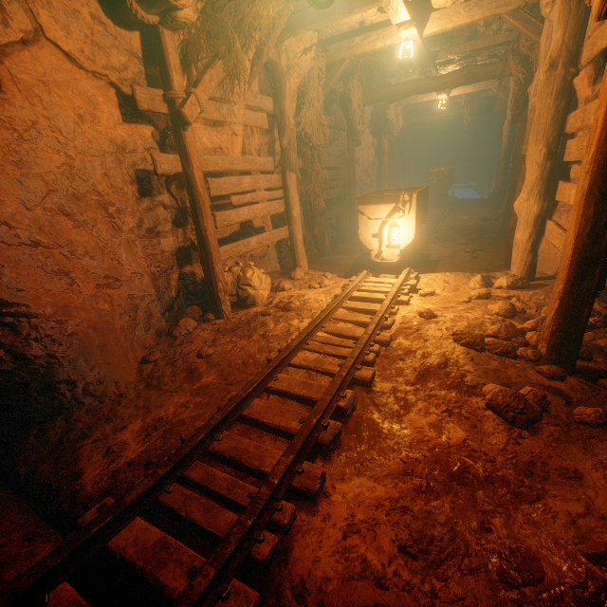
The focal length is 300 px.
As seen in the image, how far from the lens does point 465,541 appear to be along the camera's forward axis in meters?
1.63

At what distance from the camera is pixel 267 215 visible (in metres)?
5.91

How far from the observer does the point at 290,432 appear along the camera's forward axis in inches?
93.0

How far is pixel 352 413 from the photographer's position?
2.70 meters

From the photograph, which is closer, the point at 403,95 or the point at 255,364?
the point at 255,364

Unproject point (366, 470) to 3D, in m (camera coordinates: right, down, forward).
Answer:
(0.44, 1.16, 2.11)

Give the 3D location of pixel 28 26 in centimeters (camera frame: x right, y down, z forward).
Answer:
(-243, -245, 268)

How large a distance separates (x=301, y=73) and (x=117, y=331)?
6001mm

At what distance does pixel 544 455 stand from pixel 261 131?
6.24 m

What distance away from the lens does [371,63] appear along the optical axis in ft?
22.4

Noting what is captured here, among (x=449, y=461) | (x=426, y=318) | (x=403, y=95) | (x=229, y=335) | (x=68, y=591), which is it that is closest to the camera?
(x=68, y=591)

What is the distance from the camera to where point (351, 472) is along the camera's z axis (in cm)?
212

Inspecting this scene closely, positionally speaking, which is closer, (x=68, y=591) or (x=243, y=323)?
(x=68, y=591)

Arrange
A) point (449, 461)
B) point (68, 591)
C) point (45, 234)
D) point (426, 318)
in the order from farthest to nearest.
point (426, 318) → point (45, 234) → point (449, 461) → point (68, 591)

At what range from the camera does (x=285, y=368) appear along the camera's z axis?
3.29 metres

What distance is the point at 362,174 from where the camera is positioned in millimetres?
11711

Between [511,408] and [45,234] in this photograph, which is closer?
[511,408]

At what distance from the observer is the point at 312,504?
1933 mm

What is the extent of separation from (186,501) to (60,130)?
11.9 feet

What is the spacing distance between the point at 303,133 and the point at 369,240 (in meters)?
2.86

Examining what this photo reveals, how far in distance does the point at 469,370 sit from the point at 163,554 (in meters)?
2.73

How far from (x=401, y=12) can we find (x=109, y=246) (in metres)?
5.29

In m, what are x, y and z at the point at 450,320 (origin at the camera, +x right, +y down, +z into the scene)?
(1.86, 0.21, 3.83)
